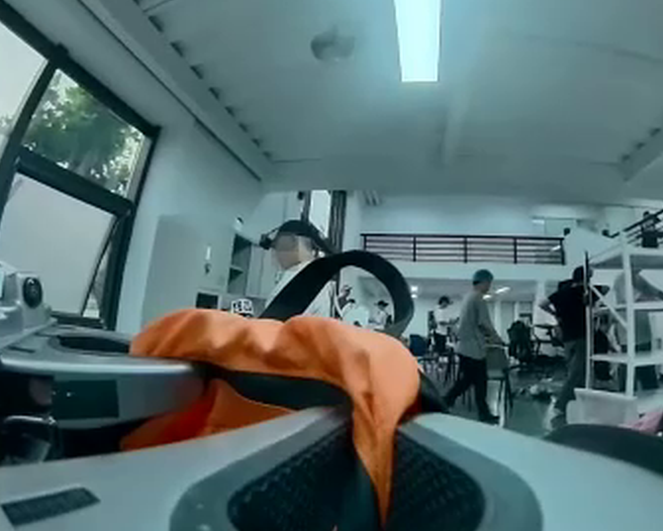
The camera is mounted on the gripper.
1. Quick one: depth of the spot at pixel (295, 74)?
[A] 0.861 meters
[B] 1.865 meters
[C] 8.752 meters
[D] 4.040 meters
[B]
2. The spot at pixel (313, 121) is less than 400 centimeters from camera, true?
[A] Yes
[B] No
[A]
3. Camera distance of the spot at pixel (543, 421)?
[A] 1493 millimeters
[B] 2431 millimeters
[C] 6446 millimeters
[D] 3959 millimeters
[B]
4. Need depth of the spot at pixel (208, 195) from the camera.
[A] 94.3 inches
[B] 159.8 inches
[A]
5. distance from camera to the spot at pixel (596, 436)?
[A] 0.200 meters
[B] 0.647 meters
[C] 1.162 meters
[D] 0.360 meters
[D]
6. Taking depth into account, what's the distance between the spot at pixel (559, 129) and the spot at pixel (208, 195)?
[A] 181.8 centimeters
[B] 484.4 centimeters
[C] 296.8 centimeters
[C]
